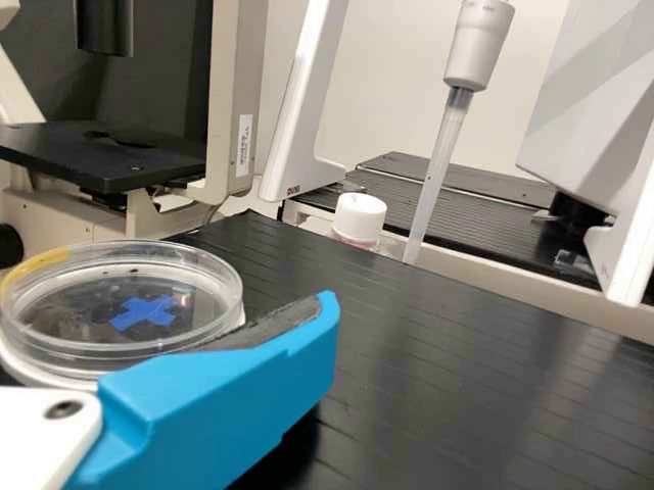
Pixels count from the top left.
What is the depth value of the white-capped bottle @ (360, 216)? 0.345 m
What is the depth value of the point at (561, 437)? 0.185 m
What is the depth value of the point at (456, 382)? 0.208 m
